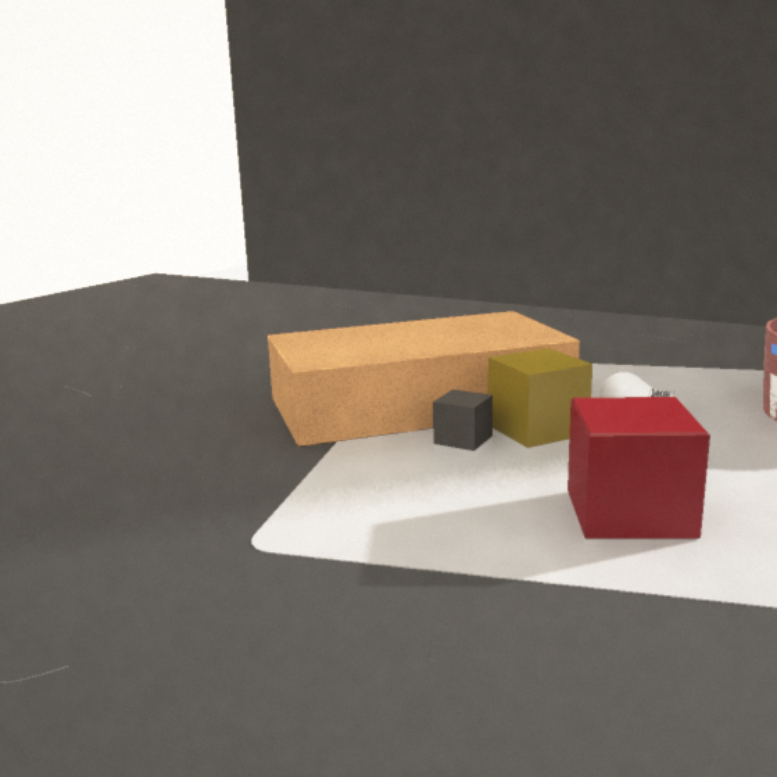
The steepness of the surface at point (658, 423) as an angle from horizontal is 0 degrees.
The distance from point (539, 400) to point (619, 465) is 11.9 centimeters.
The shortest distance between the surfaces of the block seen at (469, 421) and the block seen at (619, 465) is 7.3 centimeters.
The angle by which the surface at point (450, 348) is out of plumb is 88 degrees.
